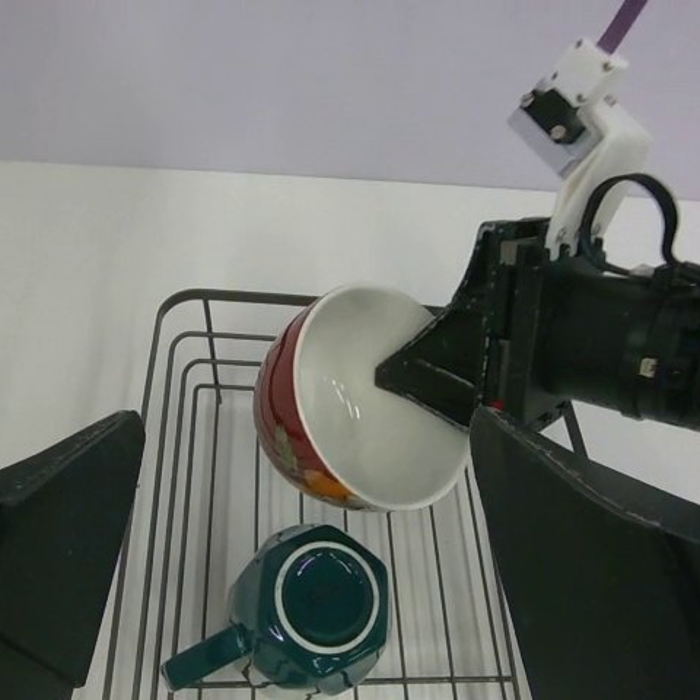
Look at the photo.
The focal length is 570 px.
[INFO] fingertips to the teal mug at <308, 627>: 13.2 cm
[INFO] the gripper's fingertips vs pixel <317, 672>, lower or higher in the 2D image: higher
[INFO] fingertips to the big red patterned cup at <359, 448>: 17.0 cm
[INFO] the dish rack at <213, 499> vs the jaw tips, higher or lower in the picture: lower
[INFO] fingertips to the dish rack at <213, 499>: 26.9 cm
